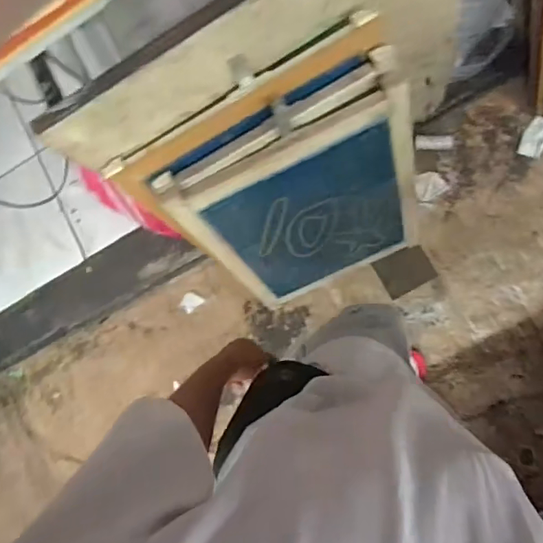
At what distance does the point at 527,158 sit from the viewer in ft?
4.592

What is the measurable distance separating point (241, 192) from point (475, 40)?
0.864m

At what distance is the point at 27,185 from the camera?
1.603 metres

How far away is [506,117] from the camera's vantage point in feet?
4.606

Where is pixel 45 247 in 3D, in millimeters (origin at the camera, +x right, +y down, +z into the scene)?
(-749, -81, 1637)

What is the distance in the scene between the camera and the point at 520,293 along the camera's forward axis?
1.398 m

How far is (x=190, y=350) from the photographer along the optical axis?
5.228 feet

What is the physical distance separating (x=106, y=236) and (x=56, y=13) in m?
0.884

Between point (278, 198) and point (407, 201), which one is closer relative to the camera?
point (278, 198)

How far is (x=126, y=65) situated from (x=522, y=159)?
1.150 metres

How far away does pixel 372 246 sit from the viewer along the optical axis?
4.443 feet

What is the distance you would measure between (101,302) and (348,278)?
784mm

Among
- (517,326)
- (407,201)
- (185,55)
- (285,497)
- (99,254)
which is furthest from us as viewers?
(99,254)

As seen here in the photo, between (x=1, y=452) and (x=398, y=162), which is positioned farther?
(x=1, y=452)

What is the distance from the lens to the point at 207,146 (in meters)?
0.891

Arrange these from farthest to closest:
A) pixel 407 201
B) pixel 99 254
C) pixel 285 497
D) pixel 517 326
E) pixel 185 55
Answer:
pixel 99 254, pixel 517 326, pixel 407 201, pixel 185 55, pixel 285 497

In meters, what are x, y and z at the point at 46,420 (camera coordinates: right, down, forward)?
(-0.751, 0.499, 1.651)

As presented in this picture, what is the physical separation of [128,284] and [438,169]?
1000 mm

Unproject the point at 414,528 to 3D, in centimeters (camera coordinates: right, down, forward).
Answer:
(7.8, 14.1, 27.1)

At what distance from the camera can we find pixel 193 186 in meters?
0.921

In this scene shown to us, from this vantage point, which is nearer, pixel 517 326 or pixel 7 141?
pixel 517 326

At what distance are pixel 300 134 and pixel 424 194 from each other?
0.664 m

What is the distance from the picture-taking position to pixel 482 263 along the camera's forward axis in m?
1.426
